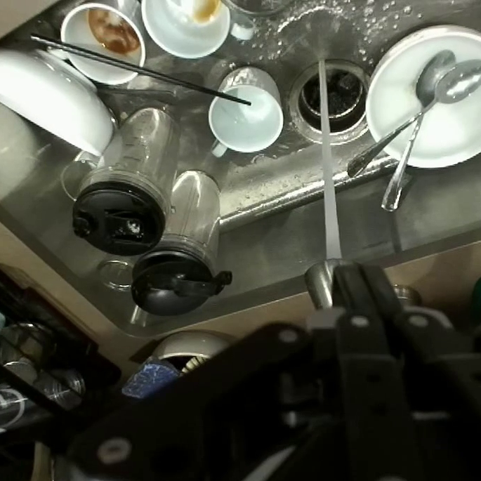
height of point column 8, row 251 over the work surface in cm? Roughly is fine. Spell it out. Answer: zero centimetres
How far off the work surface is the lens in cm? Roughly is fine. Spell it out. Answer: forty-two centimetres
